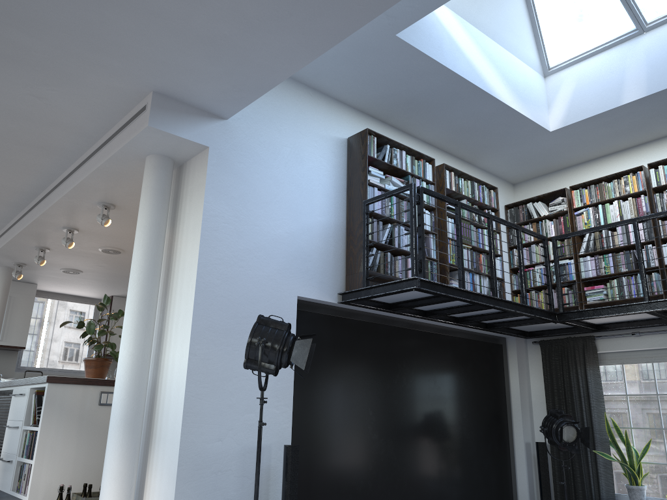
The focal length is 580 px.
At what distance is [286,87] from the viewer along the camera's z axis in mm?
5500

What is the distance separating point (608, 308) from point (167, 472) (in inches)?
168

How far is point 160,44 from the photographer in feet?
13.0

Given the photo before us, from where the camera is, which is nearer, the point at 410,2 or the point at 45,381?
the point at 410,2

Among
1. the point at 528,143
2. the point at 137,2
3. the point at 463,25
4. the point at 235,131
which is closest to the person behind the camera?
the point at 137,2

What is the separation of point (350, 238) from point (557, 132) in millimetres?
2803

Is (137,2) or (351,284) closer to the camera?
(137,2)

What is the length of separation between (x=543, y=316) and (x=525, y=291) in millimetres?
382

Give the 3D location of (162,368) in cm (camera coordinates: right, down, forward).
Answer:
(-133, 111, 450)

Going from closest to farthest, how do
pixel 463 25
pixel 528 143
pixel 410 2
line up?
pixel 410 2, pixel 463 25, pixel 528 143

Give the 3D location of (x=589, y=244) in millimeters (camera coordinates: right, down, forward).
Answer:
(2946, 203, 6651)

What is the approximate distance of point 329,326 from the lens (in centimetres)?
533

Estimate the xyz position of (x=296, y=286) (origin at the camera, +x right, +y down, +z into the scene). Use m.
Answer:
(-0.32, 0.52, 5.04)

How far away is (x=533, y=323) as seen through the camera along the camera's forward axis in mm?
6227

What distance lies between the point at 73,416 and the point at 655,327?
5.88 metres

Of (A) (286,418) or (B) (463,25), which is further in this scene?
(B) (463,25)

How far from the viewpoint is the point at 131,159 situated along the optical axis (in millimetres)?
5027

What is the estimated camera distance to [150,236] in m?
4.70

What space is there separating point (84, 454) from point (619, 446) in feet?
18.0

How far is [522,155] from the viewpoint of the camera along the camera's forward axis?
7.05m

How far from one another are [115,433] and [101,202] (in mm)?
2695

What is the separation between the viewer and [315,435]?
16.2 ft

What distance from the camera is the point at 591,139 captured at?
6630 millimetres
